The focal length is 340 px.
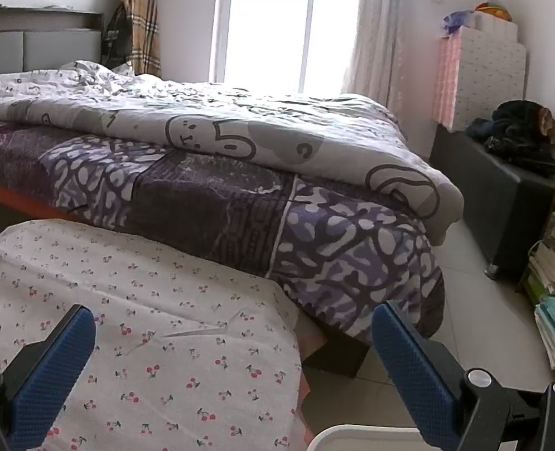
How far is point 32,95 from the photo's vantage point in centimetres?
121.1

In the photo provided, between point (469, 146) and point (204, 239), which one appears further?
point (469, 146)

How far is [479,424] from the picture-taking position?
56mm

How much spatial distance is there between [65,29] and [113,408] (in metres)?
2.40

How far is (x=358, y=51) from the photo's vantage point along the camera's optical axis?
7.037 feet

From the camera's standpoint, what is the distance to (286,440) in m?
0.27

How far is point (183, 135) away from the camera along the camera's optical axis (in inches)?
27.18

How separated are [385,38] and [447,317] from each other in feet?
6.32

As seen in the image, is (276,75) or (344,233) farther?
(276,75)

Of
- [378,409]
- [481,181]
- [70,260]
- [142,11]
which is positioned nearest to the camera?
[70,260]

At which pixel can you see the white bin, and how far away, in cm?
(316, 443), 27.6 cm

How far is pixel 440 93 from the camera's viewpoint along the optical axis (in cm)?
199.5

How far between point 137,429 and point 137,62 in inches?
104.59

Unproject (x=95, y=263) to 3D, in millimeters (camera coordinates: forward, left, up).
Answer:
(452, 264, -59)

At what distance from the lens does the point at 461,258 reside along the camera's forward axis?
122.5 cm

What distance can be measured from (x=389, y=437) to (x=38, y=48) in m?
2.34

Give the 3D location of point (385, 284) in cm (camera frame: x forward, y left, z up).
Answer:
(49.9, -16.4, -8.9)

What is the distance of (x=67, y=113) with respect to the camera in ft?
2.60
